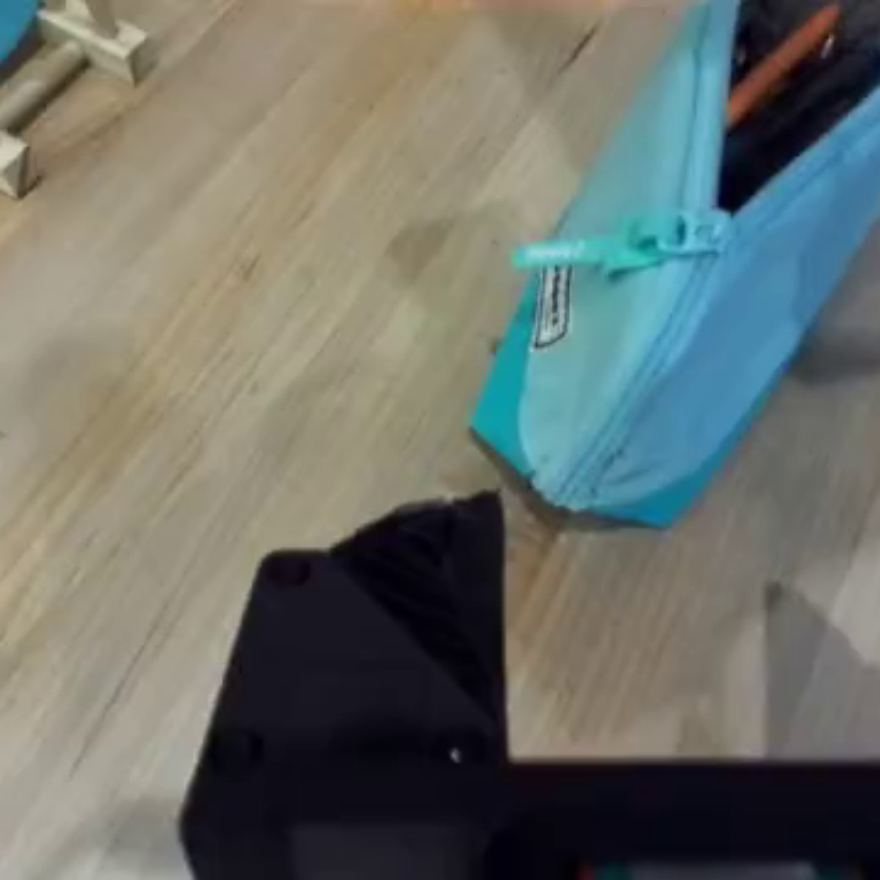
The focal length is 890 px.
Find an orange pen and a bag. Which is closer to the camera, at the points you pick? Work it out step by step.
Orange pen: at (763, 81), depth ~ 32.2 cm
Bag: at (675, 292), depth ~ 22.8 cm
Compare the depths: 22.8 < 32.2
Answer: bag
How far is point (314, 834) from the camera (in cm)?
10.5
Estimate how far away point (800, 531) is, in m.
0.302
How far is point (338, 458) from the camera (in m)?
0.299
